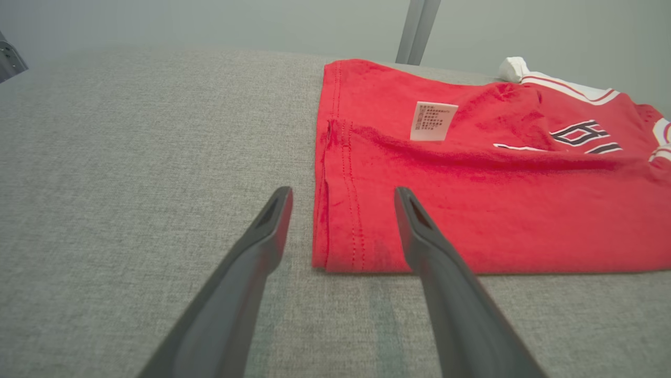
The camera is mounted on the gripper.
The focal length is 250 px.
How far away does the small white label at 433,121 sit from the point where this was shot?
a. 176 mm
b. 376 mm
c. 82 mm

a

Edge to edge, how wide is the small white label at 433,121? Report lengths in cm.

2.6 cm.

